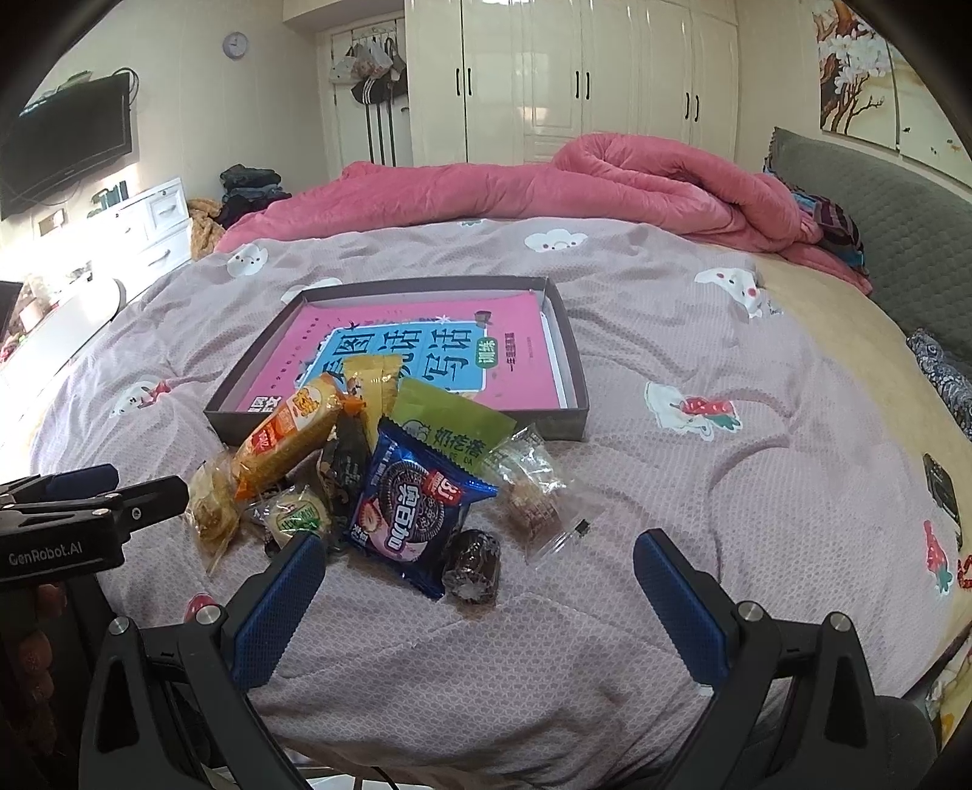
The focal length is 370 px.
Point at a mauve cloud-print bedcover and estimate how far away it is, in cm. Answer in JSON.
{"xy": [727, 437], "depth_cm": 24.5}
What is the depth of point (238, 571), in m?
0.185
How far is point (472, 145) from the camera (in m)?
2.059
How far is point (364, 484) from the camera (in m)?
0.186
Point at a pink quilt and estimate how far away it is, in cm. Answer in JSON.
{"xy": [669, 185], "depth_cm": 71.5}
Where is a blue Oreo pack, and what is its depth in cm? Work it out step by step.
Pixel: (417, 498)
Opposite edges: (380, 557), (445, 456)
Span in the image = sqrt((445 - 380)^2 + (557 - 456)^2) = 120 px
True span ≈ 6.3 cm
Depth = focal length * true span / span in the image = 370 * 6.3 / 120 = 19.4 cm
